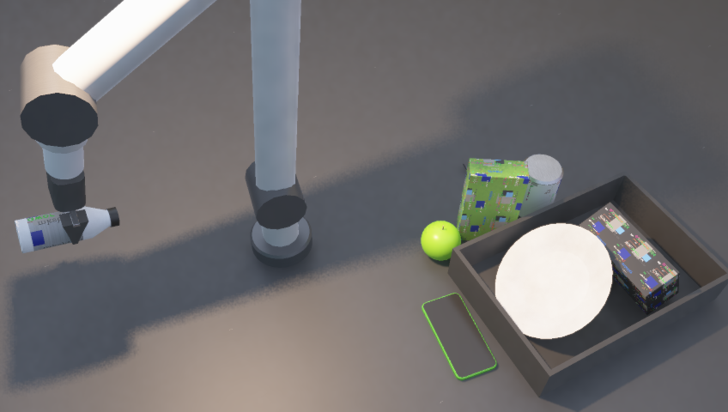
Depth estimate for the box at 633,259, please. Measure in inches. Leave out the unit.
=> 42.6
Say whether the plate at 554,280 sits closer to the lens than the spot at 521,125 does.
=> Yes.
Say whether the phone at 458,336 is located less than 70 inches from the camera that shot this.
=> Yes.
Along the viewing direction, how far away is the spot at 549,384 (inches)? Leave out the unit.
=> 40.0
